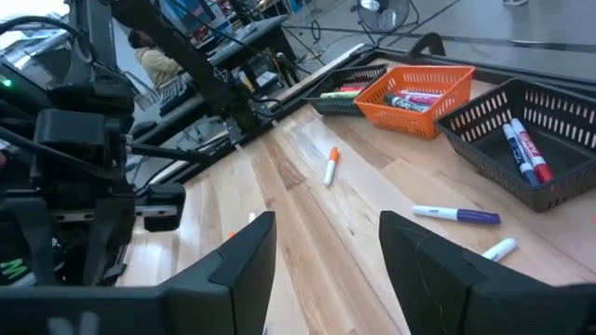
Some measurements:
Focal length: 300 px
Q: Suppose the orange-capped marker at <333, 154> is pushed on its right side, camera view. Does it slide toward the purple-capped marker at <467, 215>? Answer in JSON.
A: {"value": "no"}
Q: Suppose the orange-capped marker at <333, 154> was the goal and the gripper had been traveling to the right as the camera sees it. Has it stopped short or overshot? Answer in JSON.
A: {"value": "stopped short"}
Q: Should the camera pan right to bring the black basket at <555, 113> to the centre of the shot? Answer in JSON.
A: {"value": "yes"}
